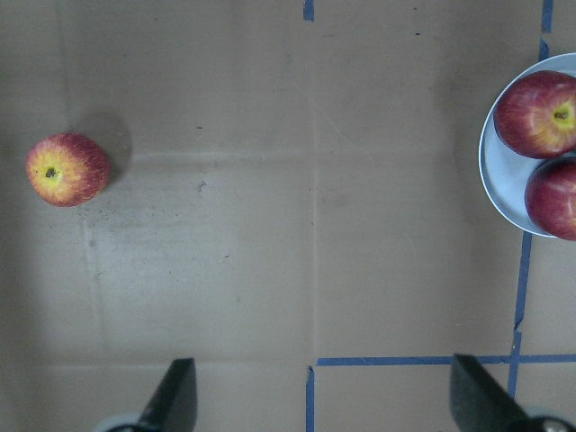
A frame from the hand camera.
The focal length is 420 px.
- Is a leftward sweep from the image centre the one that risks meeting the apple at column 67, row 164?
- yes
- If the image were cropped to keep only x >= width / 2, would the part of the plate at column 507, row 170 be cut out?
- no
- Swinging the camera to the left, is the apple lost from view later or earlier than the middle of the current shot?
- later
